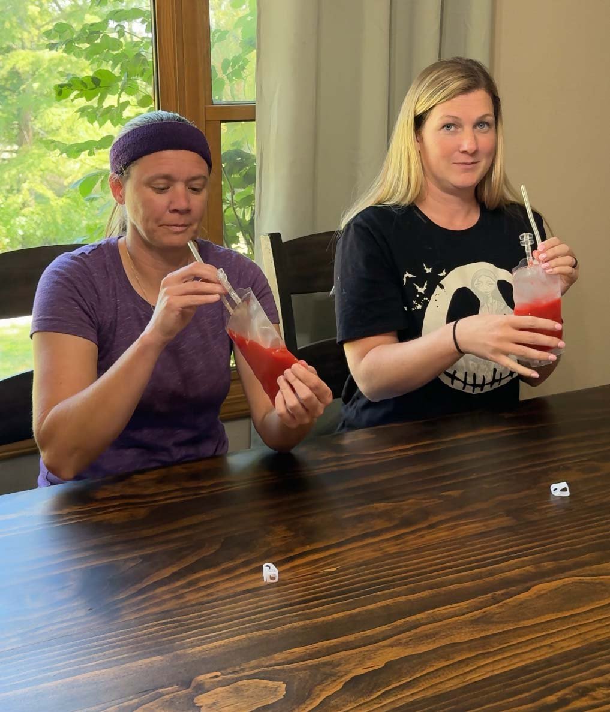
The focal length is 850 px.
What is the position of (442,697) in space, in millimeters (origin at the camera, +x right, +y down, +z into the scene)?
(114, 282, 699)

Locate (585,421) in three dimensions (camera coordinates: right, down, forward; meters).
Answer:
(0.45, 0.11, 1.36)

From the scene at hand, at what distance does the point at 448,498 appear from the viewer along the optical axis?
3.51 feet

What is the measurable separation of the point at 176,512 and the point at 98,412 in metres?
0.27

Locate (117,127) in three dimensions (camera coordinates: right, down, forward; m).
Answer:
(-0.48, -0.58, 2.15)

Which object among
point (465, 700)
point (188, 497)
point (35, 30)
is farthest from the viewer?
point (35, 30)

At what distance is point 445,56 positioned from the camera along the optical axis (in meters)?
2.32

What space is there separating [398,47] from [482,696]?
1.87 metres

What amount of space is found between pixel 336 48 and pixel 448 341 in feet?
3.47

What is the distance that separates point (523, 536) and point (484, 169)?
2.87 ft

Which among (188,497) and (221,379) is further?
(221,379)

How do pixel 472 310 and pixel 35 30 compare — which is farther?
pixel 35 30

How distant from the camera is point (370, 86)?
7.02ft

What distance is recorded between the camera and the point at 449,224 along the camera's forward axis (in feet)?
5.53

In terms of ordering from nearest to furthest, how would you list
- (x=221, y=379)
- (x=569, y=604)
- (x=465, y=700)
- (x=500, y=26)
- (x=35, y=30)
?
(x=465, y=700) → (x=569, y=604) → (x=221, y=379) → (x=35, y=30) → (x=500, y=26)

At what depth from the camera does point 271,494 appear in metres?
1.07

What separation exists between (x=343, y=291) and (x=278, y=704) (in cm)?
101

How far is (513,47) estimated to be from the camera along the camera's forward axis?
2.52m

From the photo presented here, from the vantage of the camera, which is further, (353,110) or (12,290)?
(353,110)

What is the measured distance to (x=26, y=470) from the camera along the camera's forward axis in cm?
215

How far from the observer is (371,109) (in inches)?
85.0

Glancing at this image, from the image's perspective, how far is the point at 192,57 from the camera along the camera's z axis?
2117 mm

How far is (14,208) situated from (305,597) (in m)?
1.60
